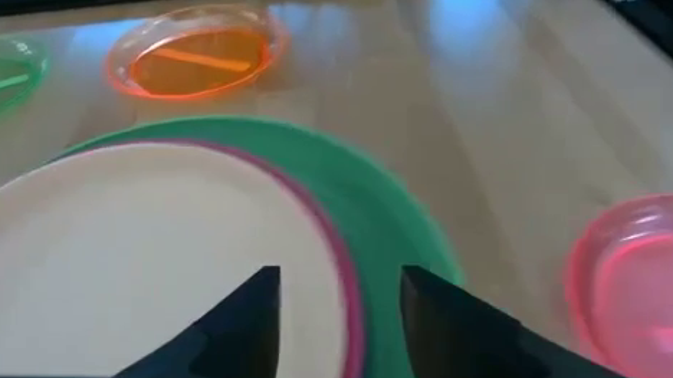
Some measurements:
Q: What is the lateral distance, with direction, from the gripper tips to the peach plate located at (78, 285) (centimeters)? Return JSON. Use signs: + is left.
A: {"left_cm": 11.0}
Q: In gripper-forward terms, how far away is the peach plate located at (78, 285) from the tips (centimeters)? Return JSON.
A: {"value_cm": 8.9}
